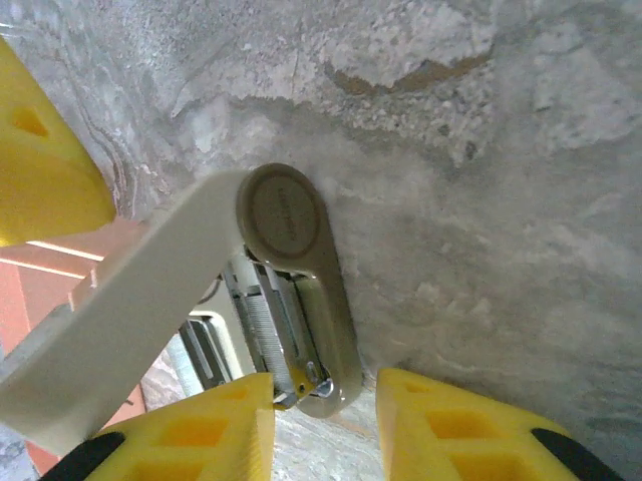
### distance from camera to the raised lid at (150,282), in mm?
73 mm

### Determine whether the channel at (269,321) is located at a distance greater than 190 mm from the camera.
no

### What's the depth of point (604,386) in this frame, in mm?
64 mm

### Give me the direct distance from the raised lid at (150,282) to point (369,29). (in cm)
6.9 cm

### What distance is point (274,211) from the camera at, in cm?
8.7 cm

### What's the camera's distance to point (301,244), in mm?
90 mm

